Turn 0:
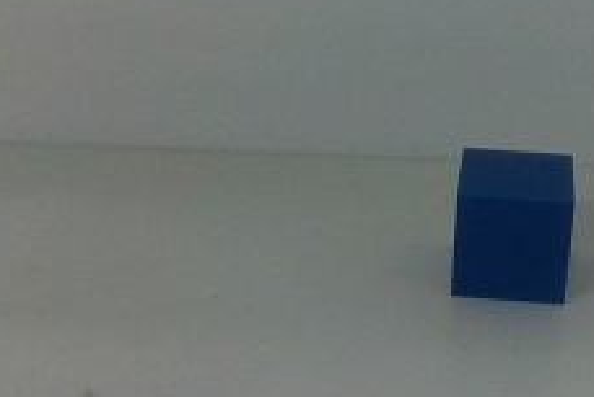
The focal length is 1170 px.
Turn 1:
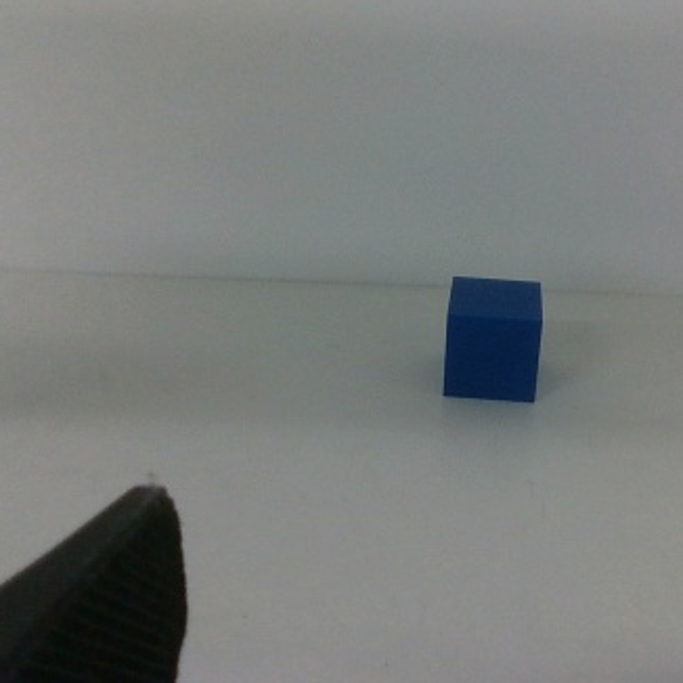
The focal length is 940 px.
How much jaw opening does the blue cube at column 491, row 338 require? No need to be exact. Close to 5 cm.
